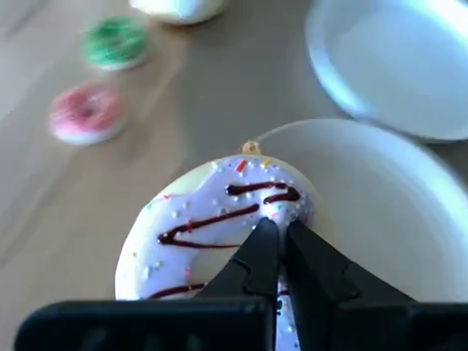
[INFO] fingertip-to-tiny green donut located at (115, 45) distance (meters): 0.23
[INFO] range to the small pink donut located at (87, 120) from gripper tips (meters): 0.19
